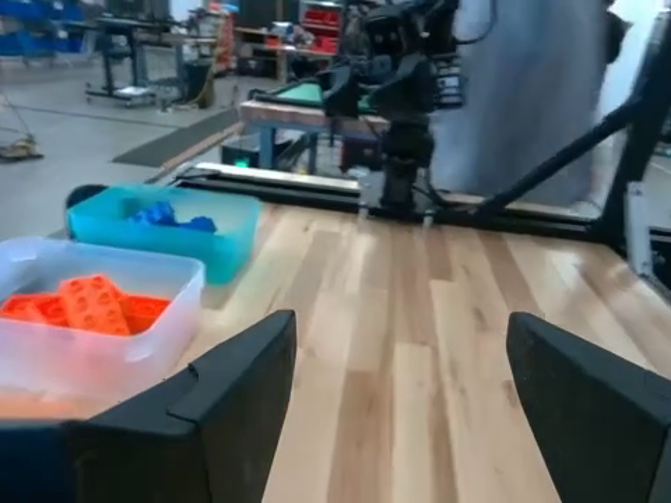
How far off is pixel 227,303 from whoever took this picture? 48.1 centimetres.
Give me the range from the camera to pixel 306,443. 32.3 centimetres.
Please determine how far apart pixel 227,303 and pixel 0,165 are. 373.0 centimetres.
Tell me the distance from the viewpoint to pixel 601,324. 49.3 centimetres.
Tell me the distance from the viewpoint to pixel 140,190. 60.0 centimetres.
